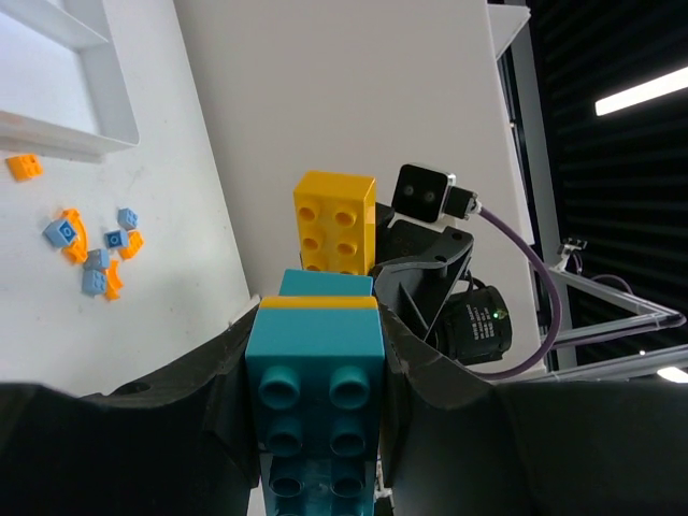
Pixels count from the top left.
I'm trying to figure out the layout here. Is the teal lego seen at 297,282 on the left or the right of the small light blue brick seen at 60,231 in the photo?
Right.
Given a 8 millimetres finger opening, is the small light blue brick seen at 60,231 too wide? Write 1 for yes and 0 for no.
1
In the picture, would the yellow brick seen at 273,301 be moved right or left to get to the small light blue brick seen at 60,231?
Left.
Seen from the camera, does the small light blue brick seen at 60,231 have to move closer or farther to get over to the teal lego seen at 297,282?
Closer.
